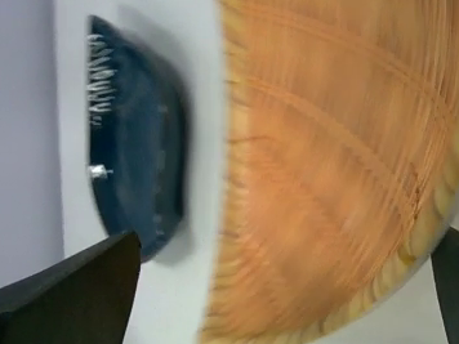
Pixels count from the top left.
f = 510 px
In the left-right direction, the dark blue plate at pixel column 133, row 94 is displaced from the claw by 125 mm to the left.
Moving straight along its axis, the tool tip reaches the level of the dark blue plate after 221 mm.
